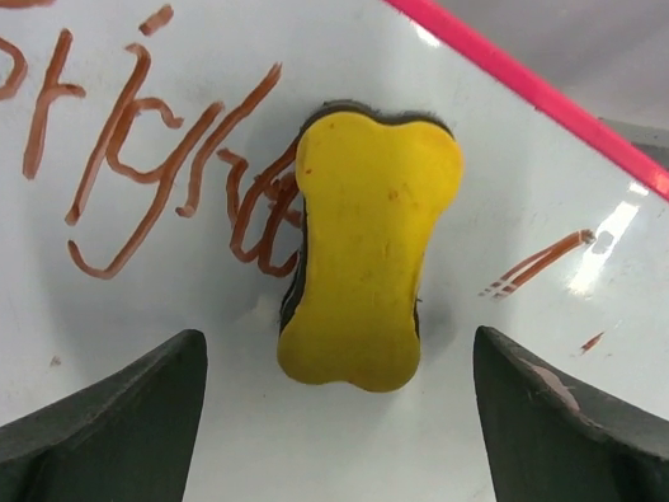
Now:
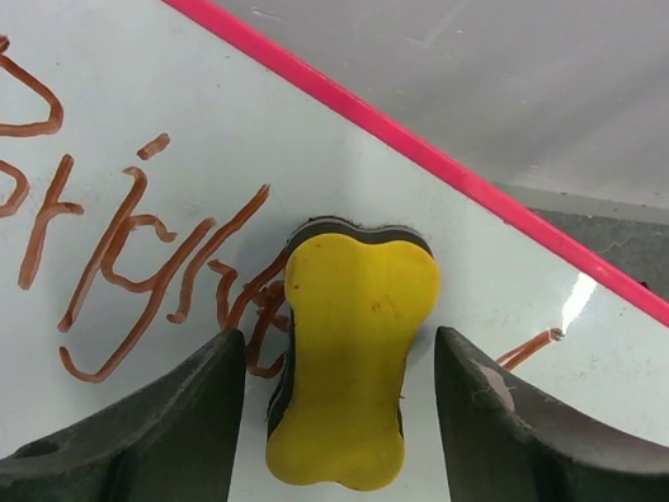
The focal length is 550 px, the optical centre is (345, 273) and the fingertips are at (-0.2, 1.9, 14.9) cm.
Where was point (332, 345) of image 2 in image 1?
[346, 235]
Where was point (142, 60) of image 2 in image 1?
out of view
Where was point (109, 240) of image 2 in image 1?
[114, 126]
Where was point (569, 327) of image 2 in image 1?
[601, 229]
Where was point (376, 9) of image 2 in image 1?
out of view
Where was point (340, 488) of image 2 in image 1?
[353, 388]
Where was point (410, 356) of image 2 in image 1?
[428, 250]
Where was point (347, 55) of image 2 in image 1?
out of view
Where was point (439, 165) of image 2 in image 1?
[467, 43]
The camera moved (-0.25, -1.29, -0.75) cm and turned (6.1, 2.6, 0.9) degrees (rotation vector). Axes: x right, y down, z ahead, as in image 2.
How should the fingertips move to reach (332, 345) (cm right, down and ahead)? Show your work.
Same point in image 1: (346, 235)
Lens distortion: small
Corrected for the turn = (346, 235) rotated by (-6.1, -2.6, -0.9) degrees = (321, 294)
Shift in y = 294 - 345 = -51 px
Pixels from centre = 294 - 273 = 21 px
Depth = (focal length × move down - pixels from centre × move ahead) / shift = (550 × (-1.29) - 21 × (-0.75)) / (-51) = (-709.5 - (-15.75)) / (-51) = -693.75 / (-51) = 13.6 cm
Right of the camera = (x - centre x) × depth / focal length = (332 - 345) × 13.6 / 550 = -0.3 cm
Down from the camera = (y - centre y) × depth / focal length = (345 - 273) × 13.6 / 550 = 1.8 cm
Offset = (right, down, depth) - fingertips = (-0.3, 1.8, 13.6) - (-0.2, 1.9, 14.9) = (-0.1, -0.1, -1.3) cm
If I closed now, would that point be between the fingertips? maybe
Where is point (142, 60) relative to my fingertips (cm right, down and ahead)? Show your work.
Same point in image 1: out of view, so can't triangulate
Depth by eye ≈ 13.5 cm
Right of the camera = (x - centre x) × depth / focal length = (142 - 345) × 13.5 / 550 = -5.0 cm
Down from the camera = (y - centre y) × depth / focal length = (60 - 273) × 13.5 / 550 = -5.2 cm
Offset = (right, down, depth) - fingertips = (-5.0, -5.2, 13.5) - (-0.2, 1.9, 14.9) = (-4.8, -7.1, -1.4) cm
If I closed now, would that point be between the fingertips? no
